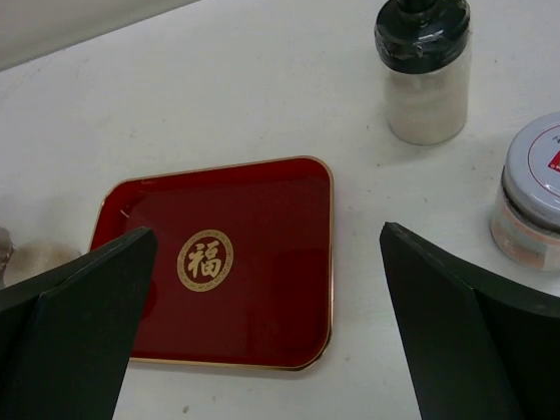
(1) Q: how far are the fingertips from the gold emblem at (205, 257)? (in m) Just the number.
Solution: 0.211
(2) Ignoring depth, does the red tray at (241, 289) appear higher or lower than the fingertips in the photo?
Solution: Lower.
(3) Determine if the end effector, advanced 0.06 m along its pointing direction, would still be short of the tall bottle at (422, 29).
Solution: Yes.
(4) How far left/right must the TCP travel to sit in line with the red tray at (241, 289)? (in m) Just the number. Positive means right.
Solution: -0.026
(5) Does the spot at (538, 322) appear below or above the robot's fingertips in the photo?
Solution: Below.
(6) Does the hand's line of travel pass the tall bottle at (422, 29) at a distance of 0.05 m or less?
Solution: No.
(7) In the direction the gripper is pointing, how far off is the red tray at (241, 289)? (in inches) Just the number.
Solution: 2.3
